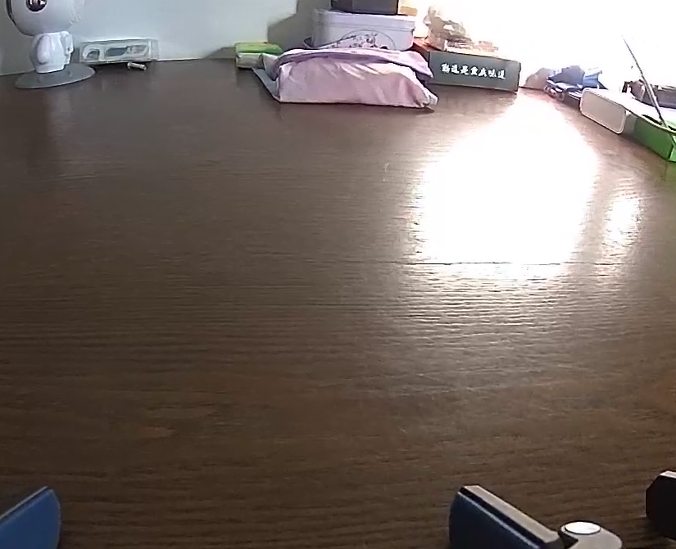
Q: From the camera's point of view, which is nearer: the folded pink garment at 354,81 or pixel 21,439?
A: Pixel 21,439 is nearer the lens.
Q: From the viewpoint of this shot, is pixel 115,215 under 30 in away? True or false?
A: true
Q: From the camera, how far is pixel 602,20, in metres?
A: The camera is 0.693 m from pixel 602,20.
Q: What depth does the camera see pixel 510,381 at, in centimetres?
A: The depth is 21.0 cm.
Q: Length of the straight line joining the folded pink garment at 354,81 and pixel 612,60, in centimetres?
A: It comes to 43.3 cm.
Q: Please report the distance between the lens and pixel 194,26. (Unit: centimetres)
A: 65.1 cm.
